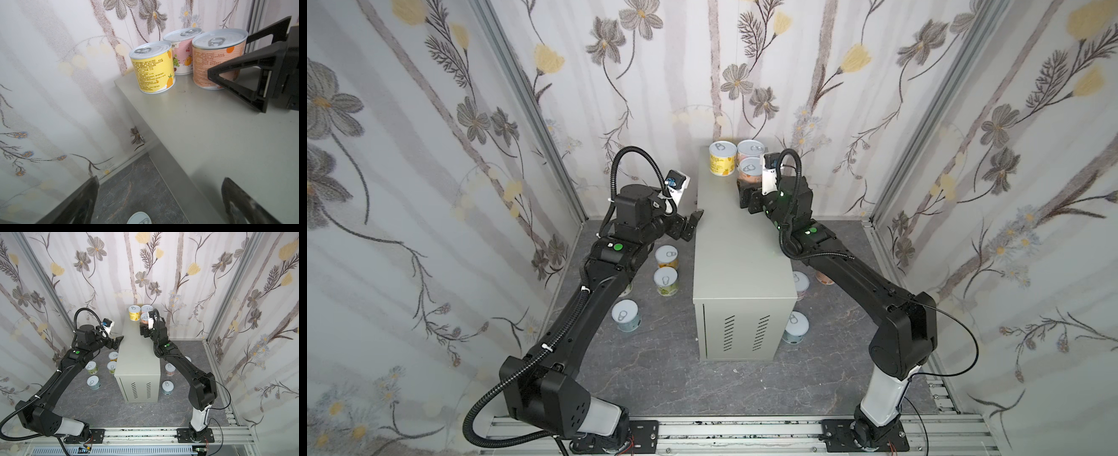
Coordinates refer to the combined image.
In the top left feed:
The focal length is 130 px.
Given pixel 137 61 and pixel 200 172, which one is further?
pixel 137 61

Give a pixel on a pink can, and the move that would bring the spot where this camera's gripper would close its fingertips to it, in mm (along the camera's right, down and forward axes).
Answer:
(182,56), offset (55, -146, 132)

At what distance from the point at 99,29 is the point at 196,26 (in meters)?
0.348

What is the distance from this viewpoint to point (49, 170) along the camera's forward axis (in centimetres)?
44.3

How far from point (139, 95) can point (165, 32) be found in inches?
11.76

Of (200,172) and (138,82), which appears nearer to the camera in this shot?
(200,172)

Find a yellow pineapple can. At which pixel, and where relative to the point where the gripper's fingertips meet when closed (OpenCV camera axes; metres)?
[153,67], offset (0.000, -0.115, 0.102)

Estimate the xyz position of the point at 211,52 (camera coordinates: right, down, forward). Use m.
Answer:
(0.083, -0.074, 0.159)

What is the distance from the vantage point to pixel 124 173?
0.524m

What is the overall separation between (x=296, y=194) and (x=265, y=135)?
51 millimetres

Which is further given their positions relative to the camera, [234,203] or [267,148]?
[267,148]

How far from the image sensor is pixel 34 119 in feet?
1.183

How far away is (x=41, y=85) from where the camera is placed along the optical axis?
0.335 metres

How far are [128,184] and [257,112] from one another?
1.565 ft

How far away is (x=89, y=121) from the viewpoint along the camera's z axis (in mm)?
434

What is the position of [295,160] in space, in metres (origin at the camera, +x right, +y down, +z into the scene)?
(0.125, 0.038, 0.097)

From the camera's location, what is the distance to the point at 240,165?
107 millimetres

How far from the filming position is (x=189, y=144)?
0.448 feet

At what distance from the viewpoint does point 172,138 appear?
0.485 feet
